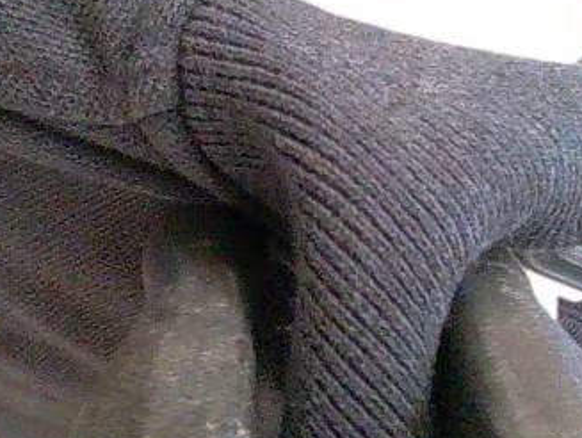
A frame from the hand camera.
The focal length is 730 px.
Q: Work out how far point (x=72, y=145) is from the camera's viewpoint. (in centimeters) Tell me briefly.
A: Approximately 8.3 cm.
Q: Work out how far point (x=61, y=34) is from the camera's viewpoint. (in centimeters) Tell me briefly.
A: Approximately 7.3 cm.
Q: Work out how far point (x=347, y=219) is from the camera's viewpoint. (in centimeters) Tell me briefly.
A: Approximately 6.1 cm.
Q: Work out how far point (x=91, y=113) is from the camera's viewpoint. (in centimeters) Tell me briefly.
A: Approximately 7.4 cm.
